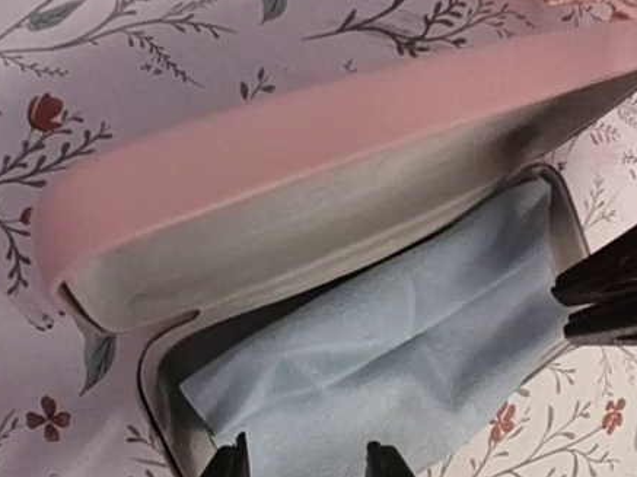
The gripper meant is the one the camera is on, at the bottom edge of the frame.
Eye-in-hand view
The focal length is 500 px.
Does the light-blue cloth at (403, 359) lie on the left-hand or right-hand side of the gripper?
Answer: Right.
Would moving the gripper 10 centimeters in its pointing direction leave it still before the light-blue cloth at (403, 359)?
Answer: Nope.
